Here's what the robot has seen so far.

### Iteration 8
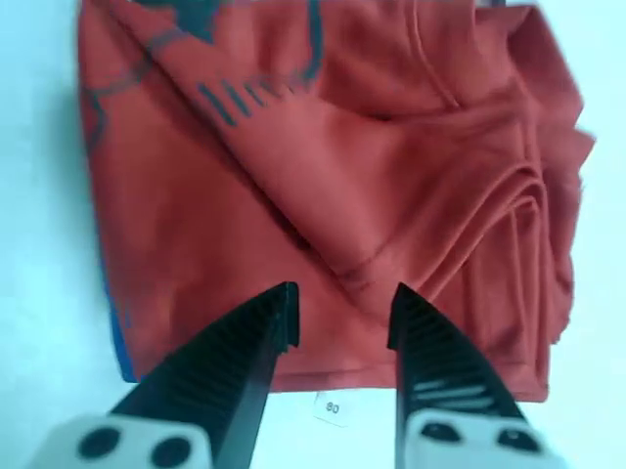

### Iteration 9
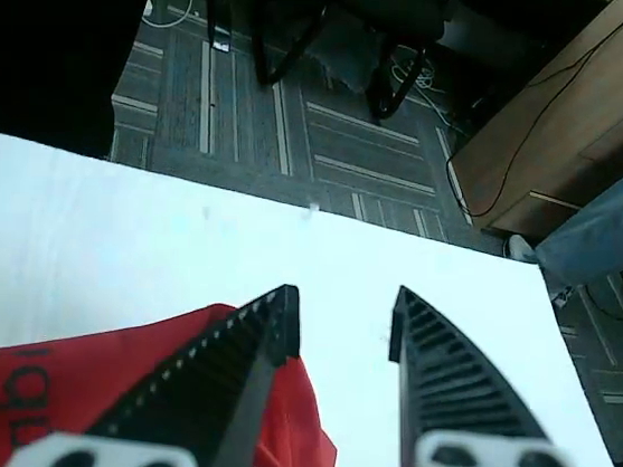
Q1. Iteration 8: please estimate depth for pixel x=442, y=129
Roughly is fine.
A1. 20 cm

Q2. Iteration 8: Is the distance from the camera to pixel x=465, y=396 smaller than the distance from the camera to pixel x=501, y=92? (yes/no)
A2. yes

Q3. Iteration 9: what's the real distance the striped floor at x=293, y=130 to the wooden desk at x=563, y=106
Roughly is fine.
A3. 87 cm

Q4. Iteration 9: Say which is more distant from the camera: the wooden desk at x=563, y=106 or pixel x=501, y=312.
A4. the wooden desk at x=563, y=106

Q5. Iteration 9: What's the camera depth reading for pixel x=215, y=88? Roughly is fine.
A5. 156 cm

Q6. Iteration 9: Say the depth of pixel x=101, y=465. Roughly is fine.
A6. 7 cm

